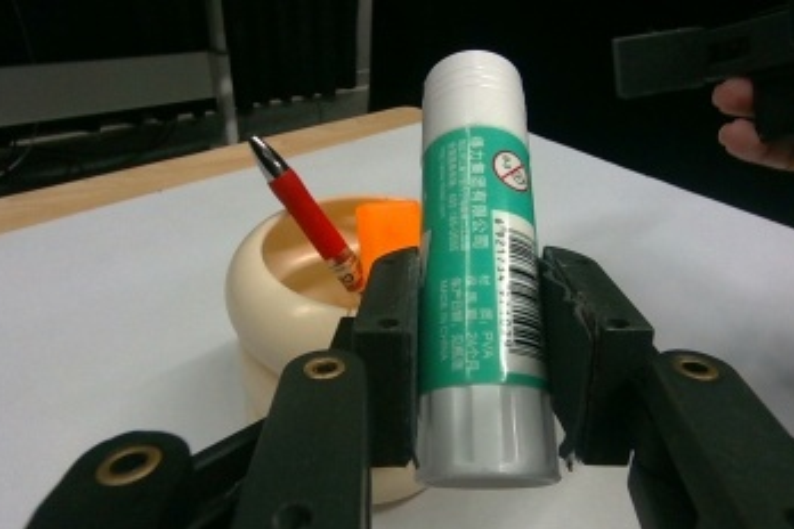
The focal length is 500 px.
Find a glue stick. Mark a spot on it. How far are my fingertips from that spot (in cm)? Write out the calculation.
Where the fingertips would meet: at (475, 307), depth ≈ 11.4 cm
Glue stick: at (484, 427), depth ≈ 7.2 cm
Ahead = object depth - fingertip depth = 7.2 - 11.4 = -4.2 cm
Right of the fingertips ≈ -0.2 cm
Down from the fingertips ≈ 1.5 cm
Straight-line distance = √(ahead² + right² + down²) = √((-4.2)² + (-0.2)² + 1.5²) = 4.5 cm
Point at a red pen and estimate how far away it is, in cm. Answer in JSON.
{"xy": [286, 188], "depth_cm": 18.8}
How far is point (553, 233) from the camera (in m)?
0.412
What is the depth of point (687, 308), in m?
0.346
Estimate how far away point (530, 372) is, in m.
0.078
